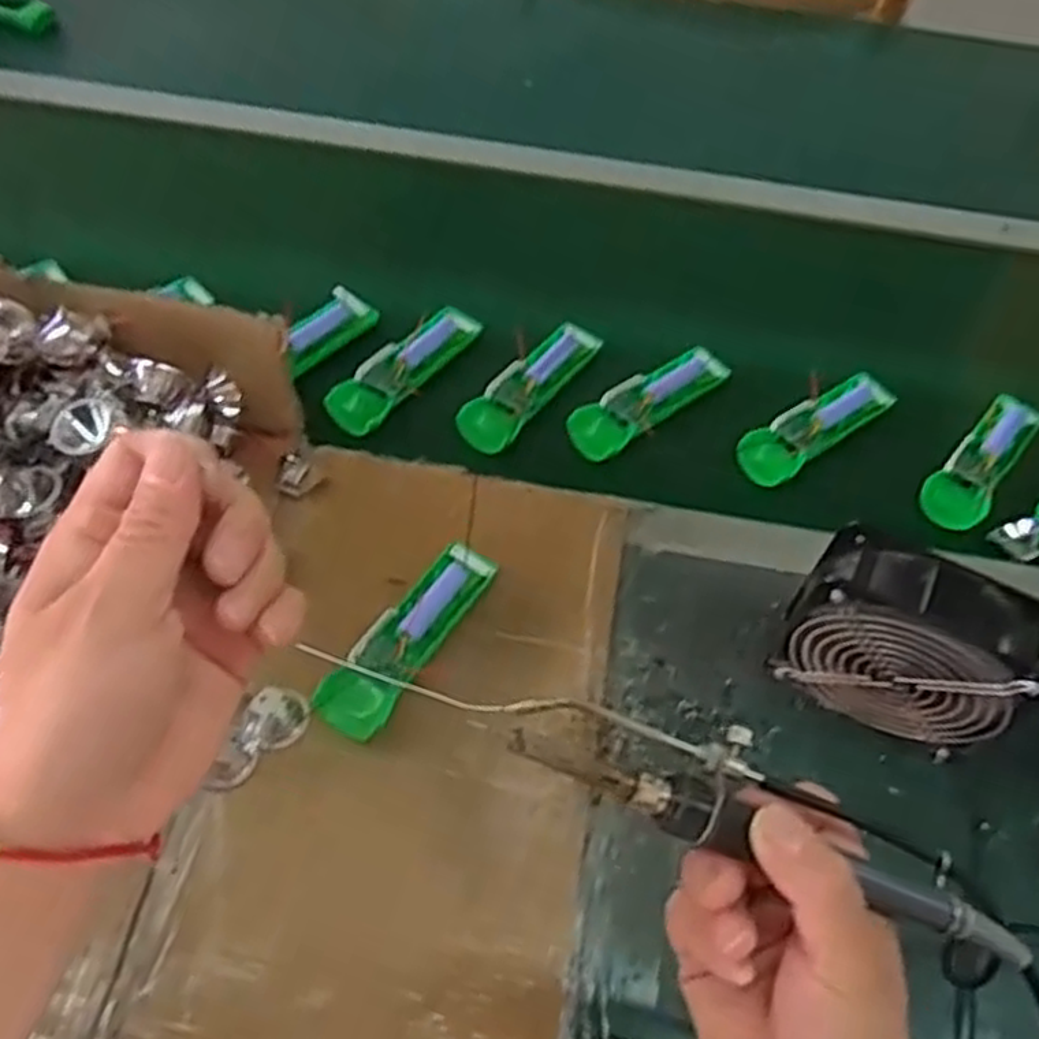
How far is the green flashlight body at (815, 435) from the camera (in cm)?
81.6
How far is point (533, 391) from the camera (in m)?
0.814
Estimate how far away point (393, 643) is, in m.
0.673
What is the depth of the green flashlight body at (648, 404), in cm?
82.7
